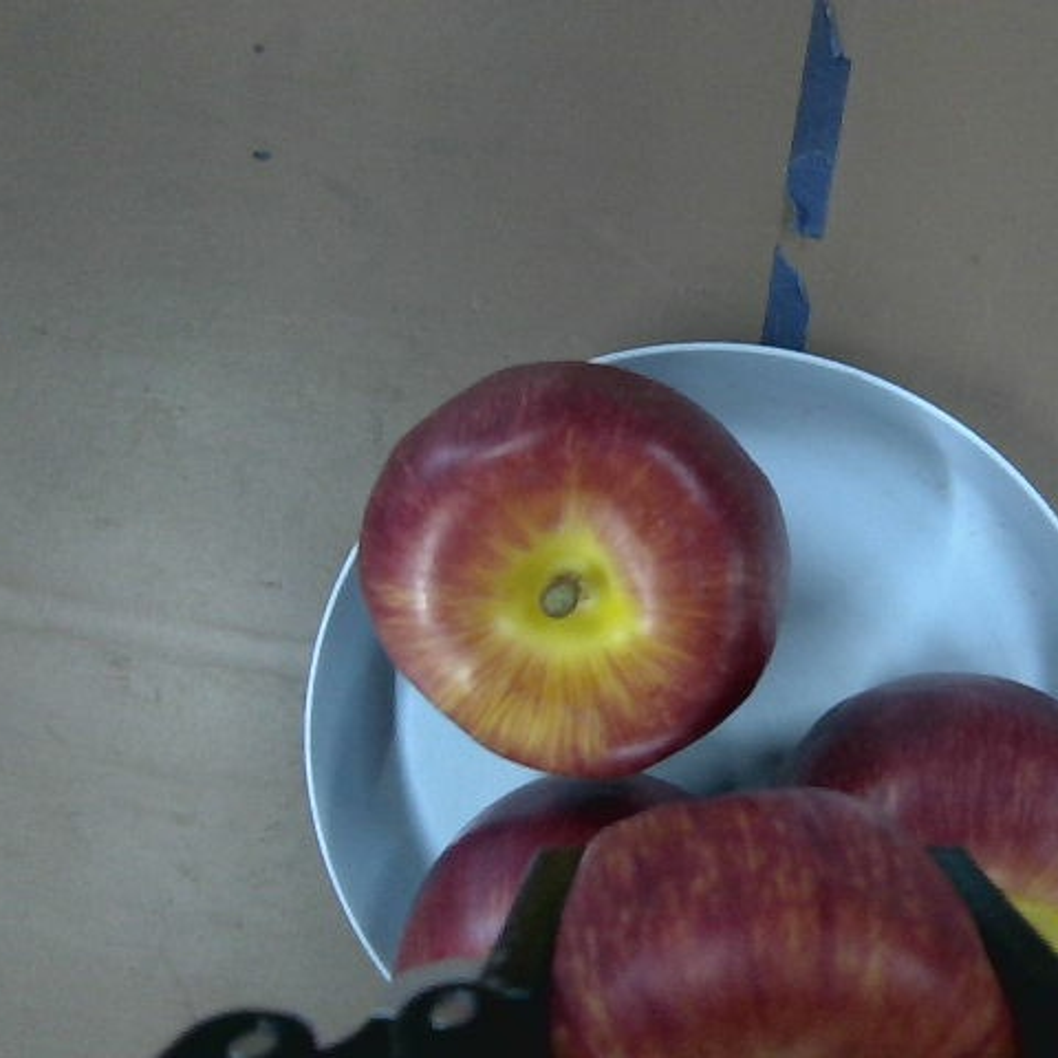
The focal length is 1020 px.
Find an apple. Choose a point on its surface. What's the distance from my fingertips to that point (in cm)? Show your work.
Where the fingertips would meet: at (752, 905), depth ≈ 16.0 cm
Apple: at (574, 549), depth ≈ 17.2 cm
Ahead = object depth − fingertip depth = 17.2 − 16.0 = 1.2 cm
Right of the fingertips ≈ -2.9 cm
Down from the fingertips ≈ -5.5 cm
Distance = √(ahead² + right² + down²) = √(1.2² + (-2.9)² + (-5.5)²) = 6.3 cm
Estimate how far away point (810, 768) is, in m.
0.193
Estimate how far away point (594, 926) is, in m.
0.117
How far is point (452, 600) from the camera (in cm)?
17.3
